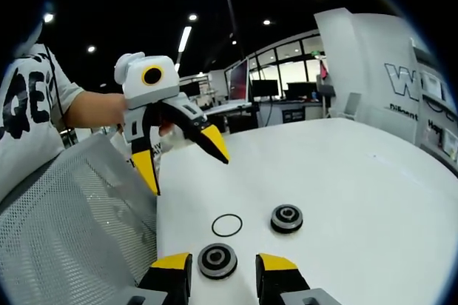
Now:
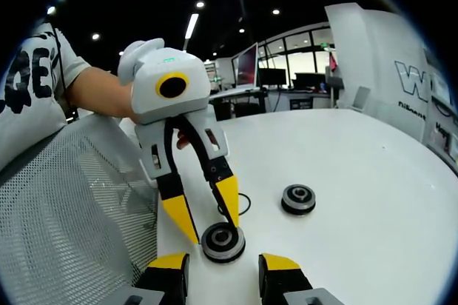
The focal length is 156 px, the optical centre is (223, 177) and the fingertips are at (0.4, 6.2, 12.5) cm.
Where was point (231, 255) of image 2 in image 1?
[225, 272]
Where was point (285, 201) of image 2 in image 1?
[274, 222]
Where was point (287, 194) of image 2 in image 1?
[275, 215]
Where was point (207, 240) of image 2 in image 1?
[203, 260]
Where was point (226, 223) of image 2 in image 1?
[219, 243]
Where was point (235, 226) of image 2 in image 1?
[227, 246]
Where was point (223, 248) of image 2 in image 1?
[218, 266]
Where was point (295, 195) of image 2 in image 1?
[283, 216]
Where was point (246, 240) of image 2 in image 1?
[237, 258]
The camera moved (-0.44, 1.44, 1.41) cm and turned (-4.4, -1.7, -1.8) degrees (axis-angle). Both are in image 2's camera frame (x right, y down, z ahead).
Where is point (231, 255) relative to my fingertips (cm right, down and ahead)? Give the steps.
Same point in image 1: (225, 272)
Lens distortion: too large to triangulate
Estimated depth ≈ 12.6 cm
Right of the camera ≈ 0.7 cm
Down from the camera ≈ 6.9 cm
Offset = (right, down, depth) - fingertips = (0.7, 6.9, 12.6) - (0.4, 6.2, 12.5) = (0.3, 0.7, 0.1) cm
Would closing now pinch that exact spot? yes
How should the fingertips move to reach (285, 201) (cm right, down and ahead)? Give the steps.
Same point in image 1: (274, 222)
Lens distortion: small
Corrected for the turn = (274, 222) rotated by (4.4, 1.7, 1.8) degrees = (277, 211)
Disparity in y = 211 - 201 = 10 px
Pixels from centre = 211 - 177 = 34 px
Depth = (focal length * move down - pixels from centre * move ahead) / disparity = (156 * 1.44 - 34 * 1.41) / 10 = (224.64 - 47.94) / 10 = 176.7 / 10 = 17.7 cm
Right of the camera ≈ 7.4 cm
Down from the camera ≈ 2.9 cm
Offset = (right, down, depth) - fingertips = (7.4, 2.9, 17.7) - (0.4, 6.2, 12.5) = (7.0, -3.3, 5.2) cm
Would closing now pinch that exact spot? no
